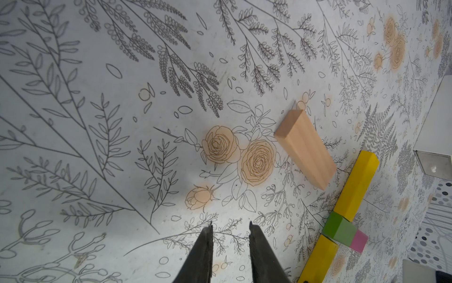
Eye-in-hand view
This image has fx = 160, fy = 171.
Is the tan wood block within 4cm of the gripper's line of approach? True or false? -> false
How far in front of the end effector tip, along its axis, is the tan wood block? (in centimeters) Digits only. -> 6.4
